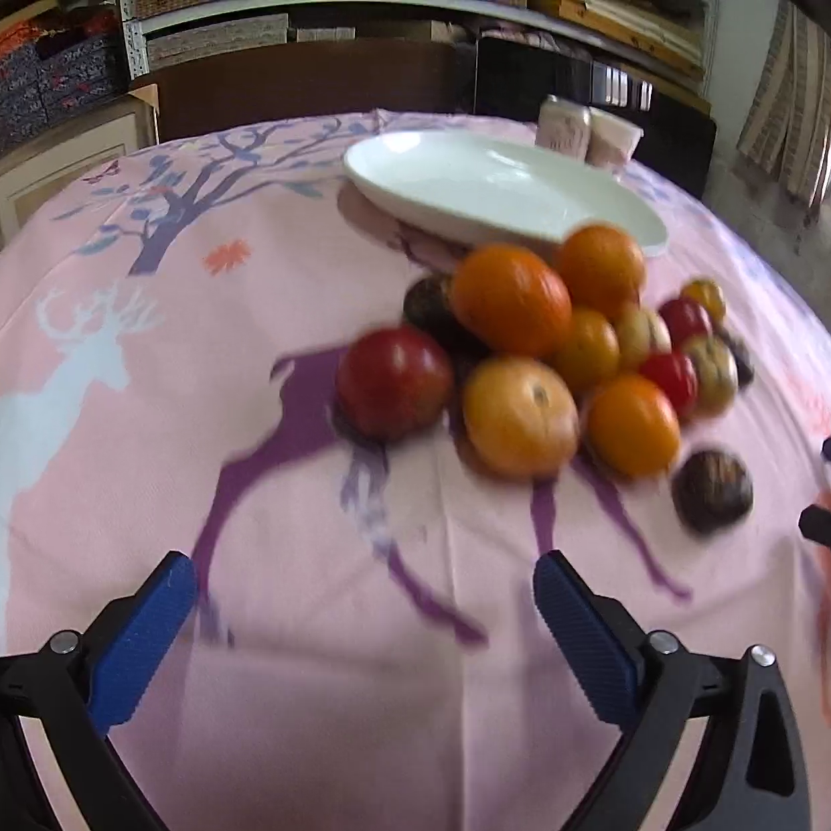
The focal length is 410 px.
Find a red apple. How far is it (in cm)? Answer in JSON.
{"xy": [394, 392], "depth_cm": 13.2}
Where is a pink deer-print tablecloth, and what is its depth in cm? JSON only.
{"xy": [101, 282], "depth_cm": 22.1}
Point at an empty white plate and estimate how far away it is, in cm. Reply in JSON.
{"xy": [476, 180], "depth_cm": 29.9}
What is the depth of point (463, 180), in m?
0.297
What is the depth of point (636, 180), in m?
0.373
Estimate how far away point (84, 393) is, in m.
0.162
